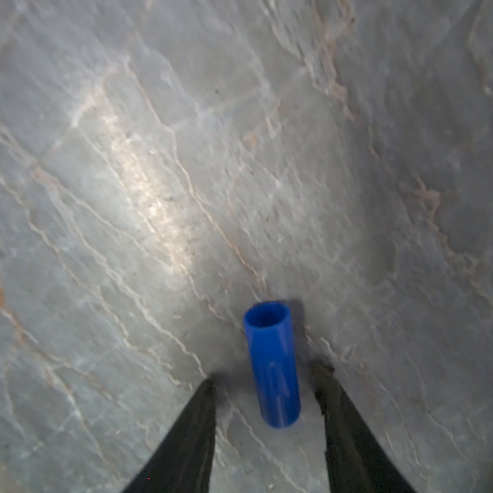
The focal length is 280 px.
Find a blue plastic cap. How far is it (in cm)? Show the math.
Location: (269, 317)
Endpoints: (264, 303), (287, 426)
Span in the image = √((287 − 264)² + (426 − 303)²) = 125 px
True span ≈ 3.9 cm
Depth = focal length × true span ÷ span in the image = 280 × 3.9 ÷ 125 = 8.7 cm
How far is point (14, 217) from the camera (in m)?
0.079
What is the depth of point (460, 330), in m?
0.090
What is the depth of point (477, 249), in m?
0.083
